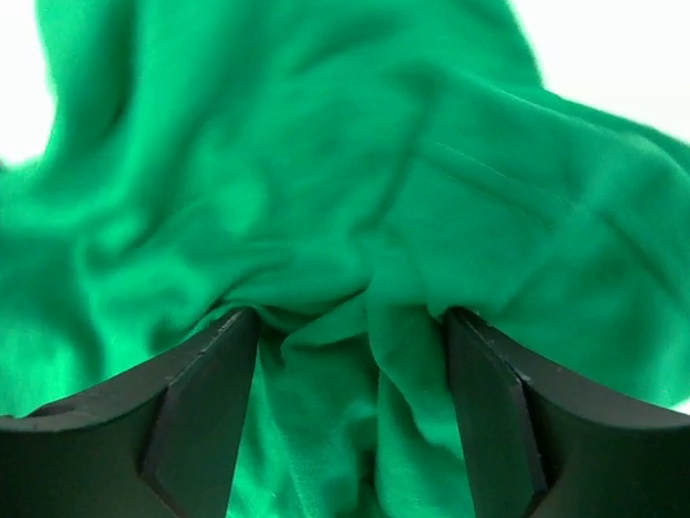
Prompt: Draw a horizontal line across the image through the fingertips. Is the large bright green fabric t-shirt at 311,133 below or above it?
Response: Above

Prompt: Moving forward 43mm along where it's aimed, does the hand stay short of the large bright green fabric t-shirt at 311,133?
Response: Nope

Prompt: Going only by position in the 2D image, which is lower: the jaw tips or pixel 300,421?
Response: Pixel 300,421

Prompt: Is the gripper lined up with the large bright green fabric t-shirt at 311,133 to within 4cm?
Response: Nope

